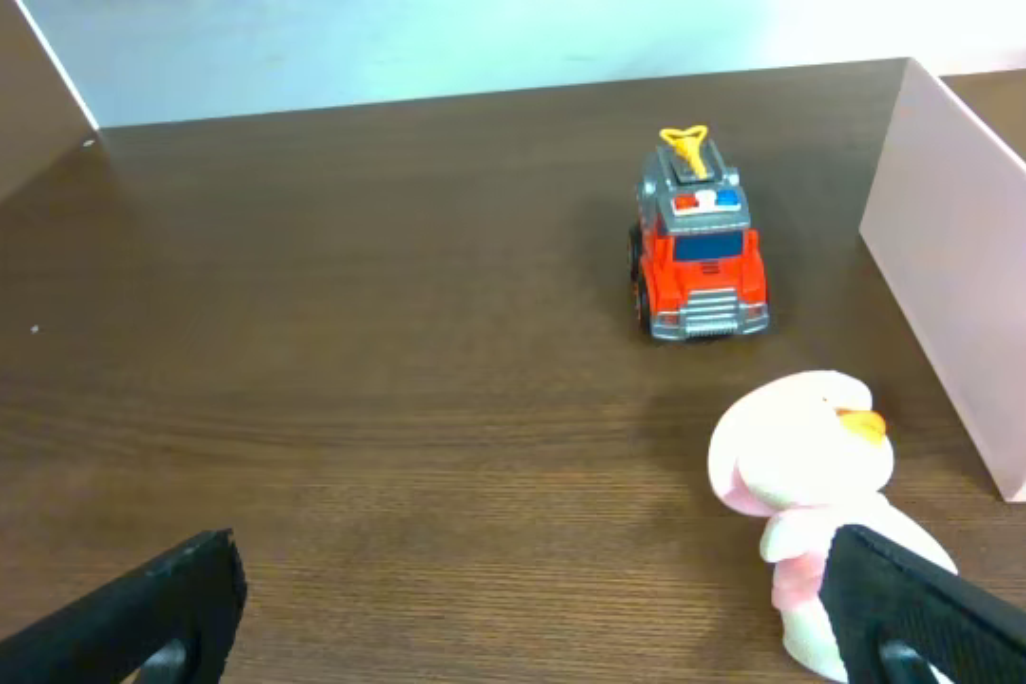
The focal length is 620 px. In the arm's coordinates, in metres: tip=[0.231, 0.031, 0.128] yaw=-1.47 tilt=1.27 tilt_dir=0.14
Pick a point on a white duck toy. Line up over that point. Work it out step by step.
White duck toy: pixel (798, 445)
Spot straight below the gripper: below the image
Gap right in the image ~ 0.081 m
Gap up in the image ~ 0.085 m
Image right, in the arm's axes = (cos(yaw), sin(yaw)) = (cos(-1.47), sin(-1.47)) = (0.101, -0.995)
Image up, in the arm's axes = (-sin(yaw), cos(yaw)) = (0.995, 0.101)
Move = gap right * image right + gap up * image up = 0.081 * (0.101, -0.995) + 0.085 * (0.995, 0.101) = (0.093, -0.072) m
Goal = tip + move = (0.231, 0.031) + (0.093, -0.072) = (0.324, -0.041) m
Distance to move = sqrt(0.093**2 + (-0.072)**2) = 0.118 m
Lined up already (within 0.02 m)? 0.118 >= 0.02, so no
